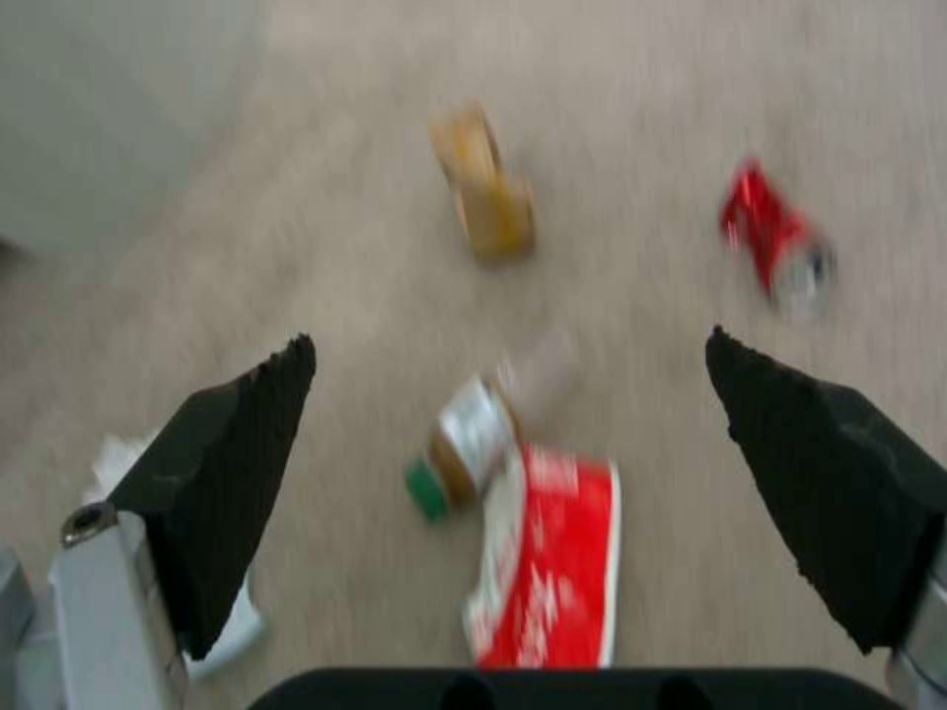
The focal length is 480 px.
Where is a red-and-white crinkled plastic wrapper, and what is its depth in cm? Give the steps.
Location: (541, 607)
Edges: (482, 554), (617, 562)
Size in the image = sqrt((617 - 482)^2 + (562 - 554)^2) = 135 px
True size ≈ 9.4 cm
Distance = focal length * true size / size in the image = 480 * 9.4 / 135 = 33.4 cm
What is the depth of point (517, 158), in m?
0.642
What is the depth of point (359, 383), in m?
0.495
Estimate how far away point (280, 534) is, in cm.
41.9
